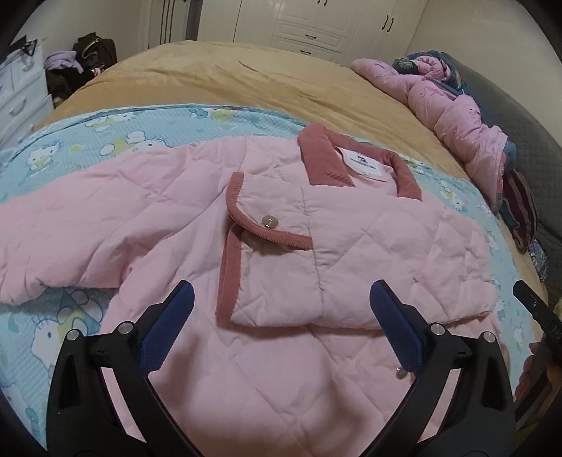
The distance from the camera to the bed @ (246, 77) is 53.3cm.
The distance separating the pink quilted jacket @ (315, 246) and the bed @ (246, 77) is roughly 59.2cm.
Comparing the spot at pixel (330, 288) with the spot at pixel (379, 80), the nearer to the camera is the spot at pixel (330, 288).
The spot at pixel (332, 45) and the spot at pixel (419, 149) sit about 211.7cm from each other.
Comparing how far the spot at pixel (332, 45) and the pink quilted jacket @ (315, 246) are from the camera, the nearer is the pink quilted jacket @ (315, 246).
